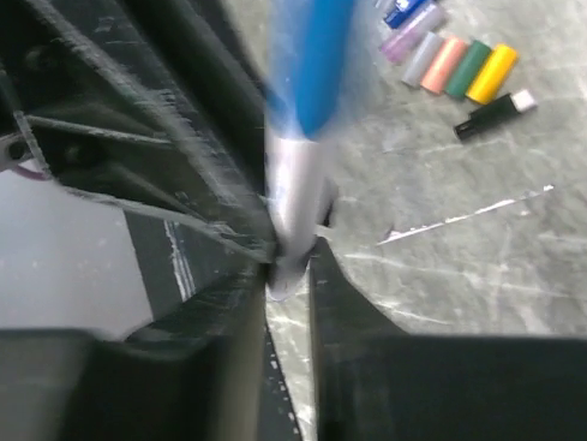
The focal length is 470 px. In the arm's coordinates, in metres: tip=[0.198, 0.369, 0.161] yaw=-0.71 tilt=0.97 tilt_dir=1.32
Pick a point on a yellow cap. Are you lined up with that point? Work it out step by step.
Yellow cap: at (502, 59)
Where the gripper would land if it went straight down: (439, 211)
Offset right in the image ≈ 0.034 m
Offset up in the image ≈ 0.080 m
Image right, in the arm's axes = (cos(yaw), sin(yaw)) = (cos(-0.71), sin(-0.71)) = (0.758, -0.652)
Image up, in the arm's axes = (-sin(yaw), cos(yaw)) = (0.652, 0.758)
Move = offset right × image right + offset up × image up = 0.034 × (0.758, -0.652) + 0.080 × (0.652, 0.758) = (0.078, 0.038) m
Target = tip + move = (0.198, 0.369) + (0.078, 0.038) = (0.276, 0.407) m
Length of the move = √(0.078² + 0.038²) = 0.087 m
Lined up (within 0.02 m)? 0.087 ≥ 0.02, so no
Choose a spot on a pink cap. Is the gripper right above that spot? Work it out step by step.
Pink cap: at (443, 65)
Where the gripper would land if it went straight down: (439, 211)
Offset right in the image ≈ 0.005 m
Offset up in the image ≈ 0.080 m
Image right, in the arm's axes = (cos(yaw), sin(yaw)) = (cos(-0.71), sin(-0.71)) = (0.758, -0.652)
Image up, in the arm's axes = (-sin(yaw), cos(yaw)) = (0.652, 0.758)
Move = offset right × image right + offset up × image up = 0.005 × (0.758, -0.652) + 0.080 × (0.652, 0.758) = (0.056, 0.057) m
Target = tip + move = (0.198, 0.369) + (0.056, 0.057) = (0.254, 0.426) m
Length of the move = √(0.056² + 0.057²) = 0.080 m
Lined up (within 0.02 m)? 0.080 ≥ 0.02, so no
